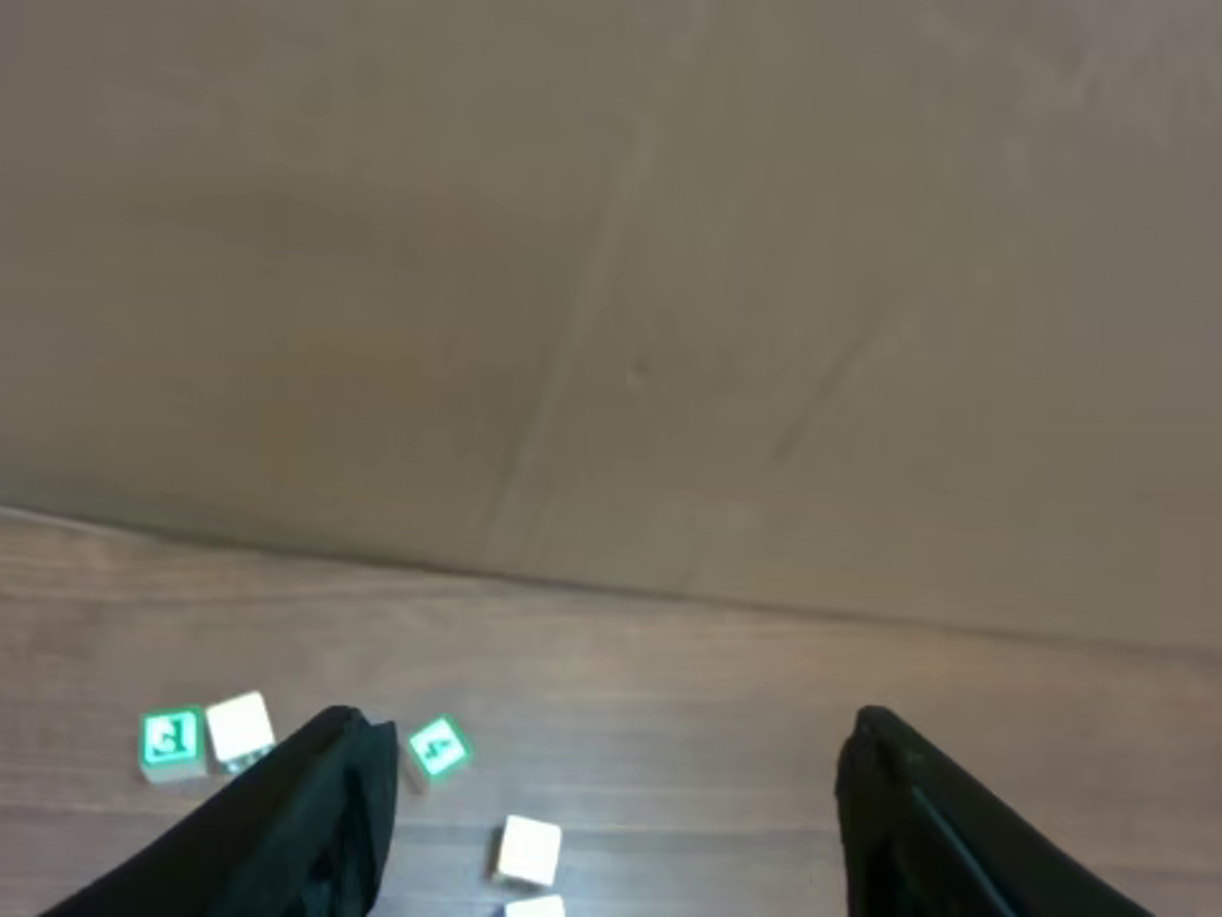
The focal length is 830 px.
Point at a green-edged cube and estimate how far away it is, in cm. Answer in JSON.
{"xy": [169, 727], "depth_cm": 44.8}
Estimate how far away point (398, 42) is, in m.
0.280
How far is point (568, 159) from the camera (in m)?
0.314
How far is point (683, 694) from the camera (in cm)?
56.8
